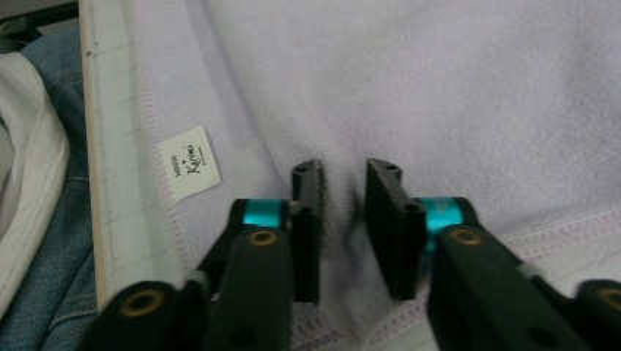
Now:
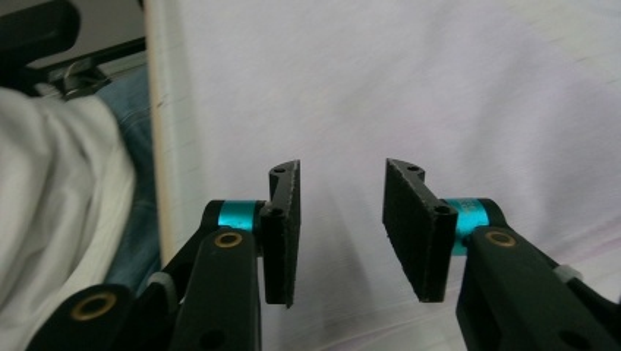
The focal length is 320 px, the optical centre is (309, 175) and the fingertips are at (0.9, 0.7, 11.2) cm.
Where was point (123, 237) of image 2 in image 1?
[53, 219]
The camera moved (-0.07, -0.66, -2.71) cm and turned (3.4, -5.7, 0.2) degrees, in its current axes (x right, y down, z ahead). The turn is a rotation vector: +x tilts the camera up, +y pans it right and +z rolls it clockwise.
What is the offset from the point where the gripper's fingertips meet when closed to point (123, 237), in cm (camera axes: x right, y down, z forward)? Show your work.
In image 1: (53, 219)
Lens distortion: small
Without the rotation = (53, 219) rotated by (-3.4, 5.7, -0.2) degrees = (100, 236)
Disparity in x = 100 - 123 = -23 px
Pixels from centre = 100 - 309 = -209 px
Depth = (focal length × move right - pixels from centre × move ahead) / disparity = (320 × (-0.07) - (-209) × (-2.71)) / (-23) = (-22.4 - 566.39) / (-23) = -588.79 / (-23) = 25.6 cm
Right of the camera ≈ -15.1 cm
Down from the camera ≈ 5.1 cm
Offset = (right, down, depth) - fingertips = (-15.1, 5.1, 25.6) - (0.9, 0.7, 11.2) = (-16.0, 4.4, 14.4) cm
Between the fingers? no
